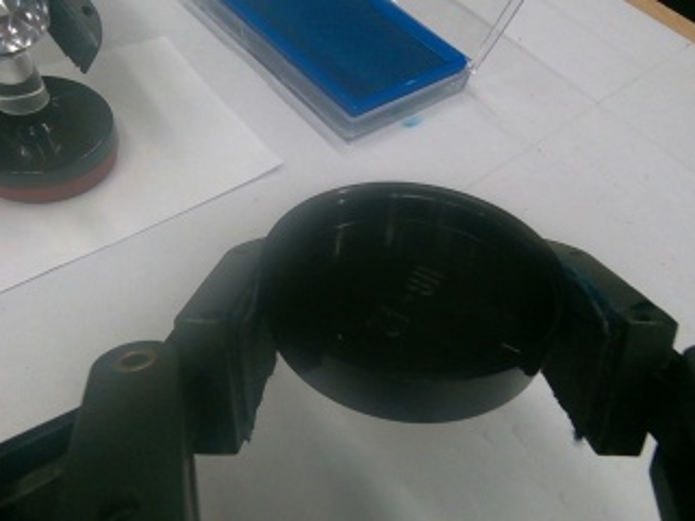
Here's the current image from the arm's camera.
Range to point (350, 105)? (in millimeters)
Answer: Around 208 mm.
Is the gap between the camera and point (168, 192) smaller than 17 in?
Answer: Yes.
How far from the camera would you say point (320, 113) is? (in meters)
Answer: Around 0.22 m.
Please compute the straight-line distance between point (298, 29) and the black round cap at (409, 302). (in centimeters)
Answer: Around 19 cm.
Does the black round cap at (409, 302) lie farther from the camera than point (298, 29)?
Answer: No.
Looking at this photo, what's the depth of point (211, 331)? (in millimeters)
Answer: Around 69 mm.
